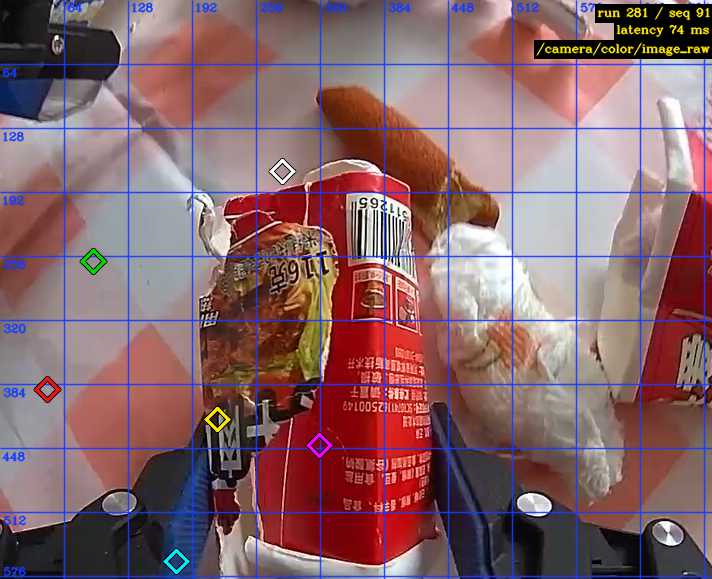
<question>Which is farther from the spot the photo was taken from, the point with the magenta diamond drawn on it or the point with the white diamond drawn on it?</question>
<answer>I think the point with the white diamond drawn on it.</answer>
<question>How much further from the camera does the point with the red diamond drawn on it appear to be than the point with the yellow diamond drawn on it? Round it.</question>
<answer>The point with the red diamond drawn on it is farther by 0.06 metres.</answer>
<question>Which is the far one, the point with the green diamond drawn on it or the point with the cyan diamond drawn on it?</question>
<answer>The point with the green diamond drawn on it is the farther one.</answer>
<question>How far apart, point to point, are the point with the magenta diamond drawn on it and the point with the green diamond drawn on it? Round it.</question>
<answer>Somewhere around 0.13 metres.</answer>
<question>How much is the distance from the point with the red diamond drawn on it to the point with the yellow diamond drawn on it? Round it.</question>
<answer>Around 0.11 metres.</answer>
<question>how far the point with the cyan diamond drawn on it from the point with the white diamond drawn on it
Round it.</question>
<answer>The distance is about 0.13 metres.</answer>
